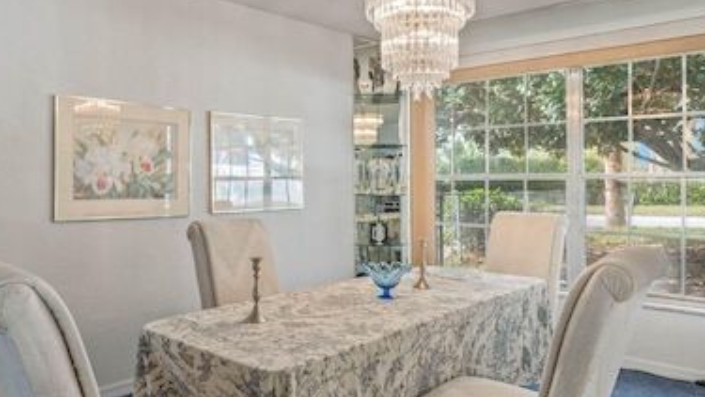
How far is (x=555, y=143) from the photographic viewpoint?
444 centimetres

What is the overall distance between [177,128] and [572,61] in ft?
9.08

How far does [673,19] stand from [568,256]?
5.66ft

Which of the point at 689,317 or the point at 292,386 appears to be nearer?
the point at 292,386

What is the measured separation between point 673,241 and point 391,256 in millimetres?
2062

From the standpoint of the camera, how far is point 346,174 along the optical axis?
477 centimetres

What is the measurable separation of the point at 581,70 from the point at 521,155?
0.75 metres

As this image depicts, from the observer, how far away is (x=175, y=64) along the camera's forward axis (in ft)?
11.9

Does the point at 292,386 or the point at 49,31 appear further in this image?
the point at 49,31

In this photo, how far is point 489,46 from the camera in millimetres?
4650

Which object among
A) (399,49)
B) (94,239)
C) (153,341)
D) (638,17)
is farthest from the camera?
(638,17)

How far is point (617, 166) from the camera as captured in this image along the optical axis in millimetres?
4186

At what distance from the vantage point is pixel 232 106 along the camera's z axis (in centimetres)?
392

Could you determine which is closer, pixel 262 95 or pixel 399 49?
pixel 399 49

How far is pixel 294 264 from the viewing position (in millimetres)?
4338

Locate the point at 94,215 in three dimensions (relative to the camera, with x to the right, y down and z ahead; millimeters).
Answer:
(-1420, 91, 3241)

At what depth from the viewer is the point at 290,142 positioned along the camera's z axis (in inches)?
169

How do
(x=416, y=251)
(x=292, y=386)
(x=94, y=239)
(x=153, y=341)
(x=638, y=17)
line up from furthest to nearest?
1. (x=416, y=251)
2. (x=638, y=17)
3. (x=94, y=239)
4. (x=153, y=341)
5. (x=292, y=386)

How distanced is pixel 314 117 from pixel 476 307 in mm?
2407

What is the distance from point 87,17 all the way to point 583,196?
347 centimetres

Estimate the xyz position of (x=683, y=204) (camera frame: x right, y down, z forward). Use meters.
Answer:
(2.16, 0.03, 3.95)

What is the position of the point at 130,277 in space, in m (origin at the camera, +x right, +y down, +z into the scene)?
(-1.29, 0.45, 3.43)

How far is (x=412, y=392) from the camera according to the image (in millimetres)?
2166
